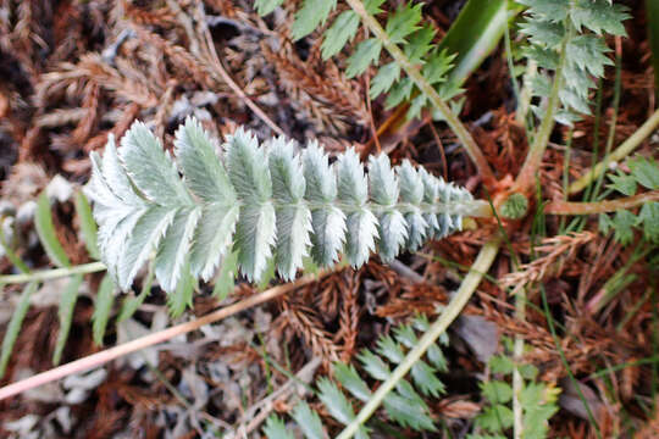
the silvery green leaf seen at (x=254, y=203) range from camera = 17.3 cm
